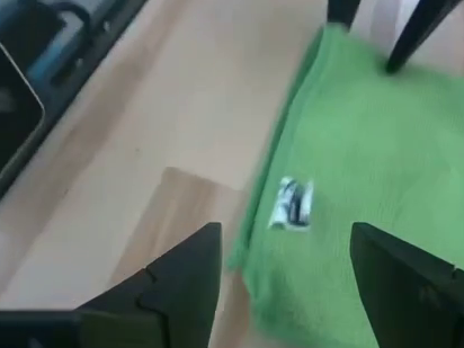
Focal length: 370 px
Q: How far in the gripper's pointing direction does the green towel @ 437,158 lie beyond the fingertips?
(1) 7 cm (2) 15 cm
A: 1
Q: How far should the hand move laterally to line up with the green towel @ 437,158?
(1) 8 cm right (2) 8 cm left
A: 1
